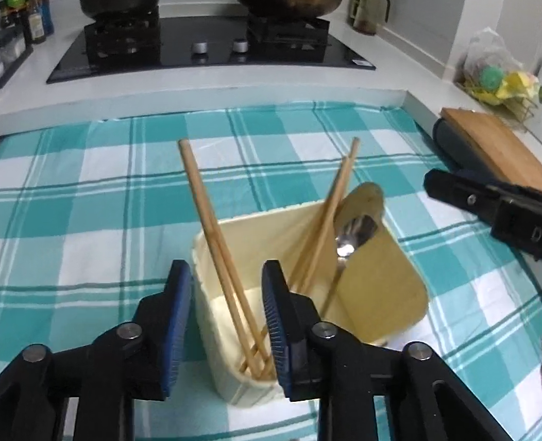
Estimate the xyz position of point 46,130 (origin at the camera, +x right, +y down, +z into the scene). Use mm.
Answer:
(-394, -154, 445)

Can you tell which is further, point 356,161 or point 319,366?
point 356,161

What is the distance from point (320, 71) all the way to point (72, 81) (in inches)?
19.83

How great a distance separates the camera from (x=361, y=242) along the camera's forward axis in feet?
0.88

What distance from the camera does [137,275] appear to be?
1.051 feet

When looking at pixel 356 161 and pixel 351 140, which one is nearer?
pixel 356 161

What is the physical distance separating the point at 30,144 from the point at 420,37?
3.405ft

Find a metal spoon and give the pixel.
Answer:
[352,234]

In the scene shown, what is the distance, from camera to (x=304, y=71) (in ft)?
1.96

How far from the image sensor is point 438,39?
27.89 inches

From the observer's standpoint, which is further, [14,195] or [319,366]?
[14,195]

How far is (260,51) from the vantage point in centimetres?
63.7

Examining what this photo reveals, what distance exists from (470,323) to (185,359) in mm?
343

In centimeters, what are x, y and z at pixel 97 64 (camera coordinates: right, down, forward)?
(-34.9, -31.8, 52.4)

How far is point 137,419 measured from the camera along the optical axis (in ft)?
0.74

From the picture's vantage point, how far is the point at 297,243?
284 millimetres

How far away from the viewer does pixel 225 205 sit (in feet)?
1.34

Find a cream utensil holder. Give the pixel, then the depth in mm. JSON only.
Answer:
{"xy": [391, 291], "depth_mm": 251}

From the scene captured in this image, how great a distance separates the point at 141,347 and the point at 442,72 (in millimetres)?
943
